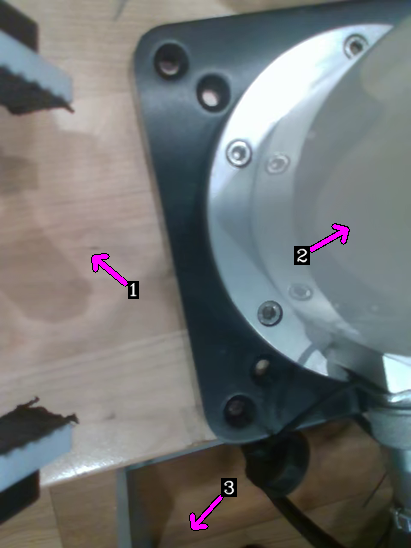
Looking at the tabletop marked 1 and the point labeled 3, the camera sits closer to the tabletop marked 1.
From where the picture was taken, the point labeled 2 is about 11.4 cm away.
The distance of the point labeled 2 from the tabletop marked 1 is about 9.5 cm.
